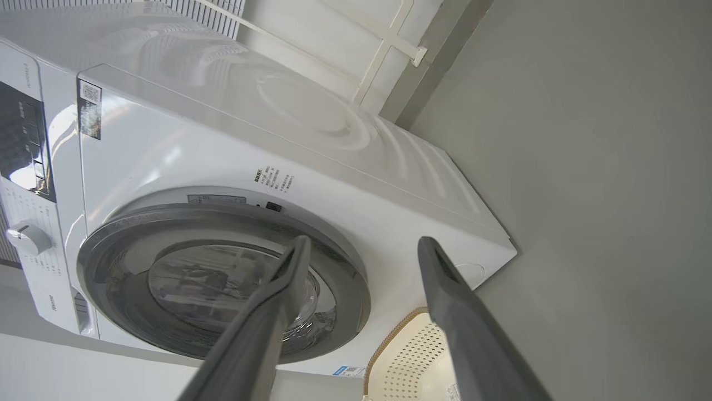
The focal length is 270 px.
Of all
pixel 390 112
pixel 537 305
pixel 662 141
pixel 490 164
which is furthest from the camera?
pixel 390 112

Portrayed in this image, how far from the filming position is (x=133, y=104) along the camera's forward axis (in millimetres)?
301

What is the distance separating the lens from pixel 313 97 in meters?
0.588

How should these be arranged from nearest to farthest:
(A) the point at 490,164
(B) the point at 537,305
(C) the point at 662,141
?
(C) the point at 662,141 < (B) the point at 537,305 < (A) the point at 490,164

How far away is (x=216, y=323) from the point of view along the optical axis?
58.1cm

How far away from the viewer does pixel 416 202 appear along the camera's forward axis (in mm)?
452

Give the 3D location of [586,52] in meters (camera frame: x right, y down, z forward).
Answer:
(0.463, -0.296, 0.529)

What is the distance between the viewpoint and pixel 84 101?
293 millimetres

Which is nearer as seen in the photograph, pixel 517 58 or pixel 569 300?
pixel 569 300

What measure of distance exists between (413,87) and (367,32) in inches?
10.62

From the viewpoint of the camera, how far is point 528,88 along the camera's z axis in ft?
2.092

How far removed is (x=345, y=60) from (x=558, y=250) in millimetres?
971

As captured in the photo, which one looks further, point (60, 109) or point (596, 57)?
point (596, 57)

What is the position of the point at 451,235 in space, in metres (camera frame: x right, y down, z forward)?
(0.163, 0.063, 0.465)

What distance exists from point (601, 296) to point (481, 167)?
387 millimetres

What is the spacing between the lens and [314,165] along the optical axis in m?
0.377

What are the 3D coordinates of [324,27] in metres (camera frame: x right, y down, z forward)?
(-0.119, -0.636, 0.999)

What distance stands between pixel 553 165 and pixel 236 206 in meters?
0.573

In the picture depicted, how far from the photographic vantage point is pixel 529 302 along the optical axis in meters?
0.487

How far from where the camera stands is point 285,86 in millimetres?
551

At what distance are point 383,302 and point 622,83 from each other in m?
0.590

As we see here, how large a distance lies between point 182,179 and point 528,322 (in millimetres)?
604
